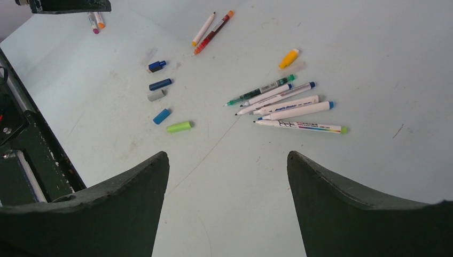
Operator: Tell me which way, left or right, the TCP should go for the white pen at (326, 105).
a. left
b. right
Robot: b. right
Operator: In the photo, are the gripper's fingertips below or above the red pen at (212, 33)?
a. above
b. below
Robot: b. below
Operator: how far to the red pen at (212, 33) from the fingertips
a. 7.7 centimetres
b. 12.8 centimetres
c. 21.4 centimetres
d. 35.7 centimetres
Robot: d. 35.7 centimetres
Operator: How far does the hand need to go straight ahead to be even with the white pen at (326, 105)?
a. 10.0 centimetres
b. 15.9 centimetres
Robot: b. 15.9 centimetres
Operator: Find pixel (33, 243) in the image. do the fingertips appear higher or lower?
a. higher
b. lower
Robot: a. higher
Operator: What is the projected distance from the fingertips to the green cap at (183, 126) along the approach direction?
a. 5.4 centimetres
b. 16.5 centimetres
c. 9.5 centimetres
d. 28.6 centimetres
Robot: b. 16.5 centimetres
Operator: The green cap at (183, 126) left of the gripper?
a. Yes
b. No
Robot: a. Yes
